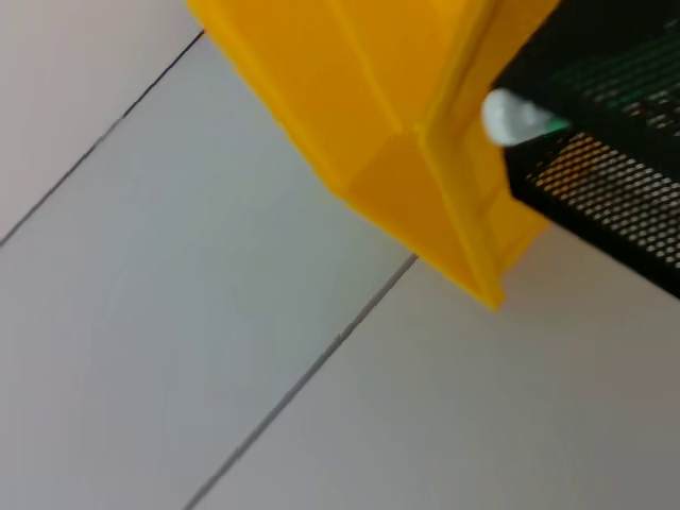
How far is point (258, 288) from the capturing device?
0.512m

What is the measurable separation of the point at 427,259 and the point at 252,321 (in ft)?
0.548

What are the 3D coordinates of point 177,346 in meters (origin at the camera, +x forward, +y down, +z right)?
(0.520, 0.072, -0.124)

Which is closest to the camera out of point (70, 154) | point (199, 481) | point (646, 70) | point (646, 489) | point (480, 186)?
point (646, 70)

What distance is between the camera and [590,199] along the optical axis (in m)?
0.225

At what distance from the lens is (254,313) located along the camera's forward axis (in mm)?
501

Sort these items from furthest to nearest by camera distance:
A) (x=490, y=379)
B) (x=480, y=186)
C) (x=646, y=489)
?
(x=490, y=379)
(x=646, y=489)
(x=480, y=186)

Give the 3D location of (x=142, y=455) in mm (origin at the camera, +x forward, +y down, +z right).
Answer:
(484, 147, -141)

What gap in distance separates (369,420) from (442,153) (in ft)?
0.780

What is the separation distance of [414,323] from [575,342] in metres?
0.101

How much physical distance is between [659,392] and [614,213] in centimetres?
18.9

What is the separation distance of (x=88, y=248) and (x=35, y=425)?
0.174m

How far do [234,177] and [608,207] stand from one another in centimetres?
41.6

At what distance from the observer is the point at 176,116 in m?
0.679

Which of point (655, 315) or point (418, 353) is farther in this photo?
point (418, 353)

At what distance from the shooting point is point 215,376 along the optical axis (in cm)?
48.9

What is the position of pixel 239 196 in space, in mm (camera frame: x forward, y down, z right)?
(575, -55, -83)

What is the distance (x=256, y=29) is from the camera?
31.1 cm

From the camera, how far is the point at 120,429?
19.90 inches

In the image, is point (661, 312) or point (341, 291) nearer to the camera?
point (661, 312)

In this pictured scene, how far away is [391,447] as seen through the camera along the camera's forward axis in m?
0.406

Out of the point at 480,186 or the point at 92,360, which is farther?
the point at 92,360

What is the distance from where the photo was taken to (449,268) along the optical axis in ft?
1.252
